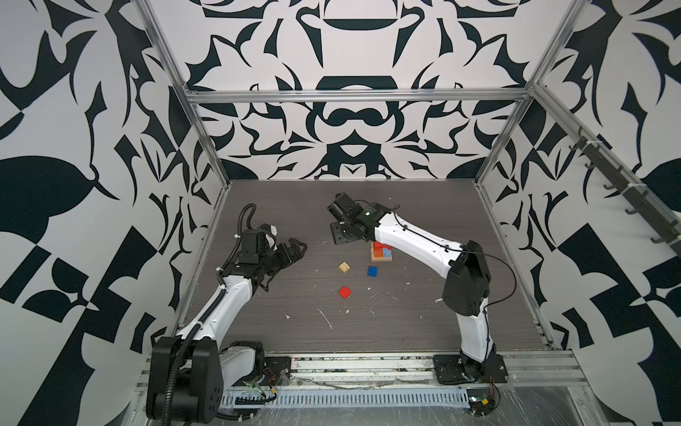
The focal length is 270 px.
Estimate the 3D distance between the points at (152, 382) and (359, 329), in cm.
55.6
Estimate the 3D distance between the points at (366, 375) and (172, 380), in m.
0.533
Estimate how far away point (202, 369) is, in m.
0.406
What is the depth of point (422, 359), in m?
0.781
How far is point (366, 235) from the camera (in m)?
0.642
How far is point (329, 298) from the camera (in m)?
0.892
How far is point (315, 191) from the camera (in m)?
1.265
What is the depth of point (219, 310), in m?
0.495
